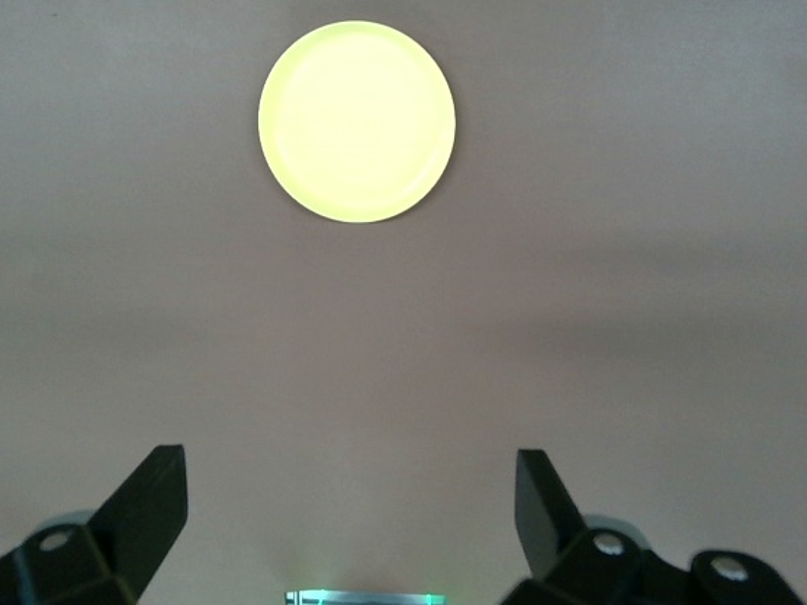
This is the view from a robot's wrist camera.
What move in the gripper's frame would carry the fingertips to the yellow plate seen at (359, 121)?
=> 0.019 m left, then 0.148 m up, then 0.396 m forward
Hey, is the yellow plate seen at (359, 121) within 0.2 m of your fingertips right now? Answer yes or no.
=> no
